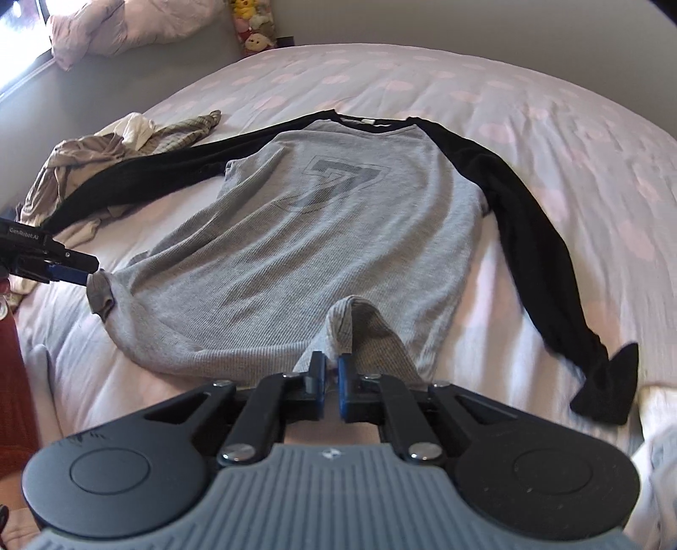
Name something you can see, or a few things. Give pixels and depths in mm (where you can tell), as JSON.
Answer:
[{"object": "grey raglan shirt", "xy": [322, 236], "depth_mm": 330}, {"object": "pillow", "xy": [97, 30]}, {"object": "pale sheet", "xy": [549, 106], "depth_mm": 520}]

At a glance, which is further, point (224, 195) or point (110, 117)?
point (110, 117)

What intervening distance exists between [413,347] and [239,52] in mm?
2460

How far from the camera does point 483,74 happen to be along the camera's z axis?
2.153 feet

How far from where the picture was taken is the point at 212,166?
1.429 feet

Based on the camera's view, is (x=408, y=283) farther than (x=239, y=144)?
No

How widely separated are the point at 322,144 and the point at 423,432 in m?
0.460

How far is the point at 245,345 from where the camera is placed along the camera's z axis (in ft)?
0.860

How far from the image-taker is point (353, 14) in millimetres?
1430

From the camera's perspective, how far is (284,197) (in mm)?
378

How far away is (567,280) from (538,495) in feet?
0.932

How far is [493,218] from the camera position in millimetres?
322

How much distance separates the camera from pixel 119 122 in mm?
570

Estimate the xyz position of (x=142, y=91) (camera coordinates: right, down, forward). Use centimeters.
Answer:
(-109.4, -110.8, 133.5)

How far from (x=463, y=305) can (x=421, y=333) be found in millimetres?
50

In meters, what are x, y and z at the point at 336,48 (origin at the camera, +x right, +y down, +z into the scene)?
(0.012, -0.862, 0.927)

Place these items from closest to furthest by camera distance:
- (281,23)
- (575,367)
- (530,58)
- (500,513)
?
(500,513) < (575,367) < (530,58) < (281,23)

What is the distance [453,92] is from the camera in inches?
22.12
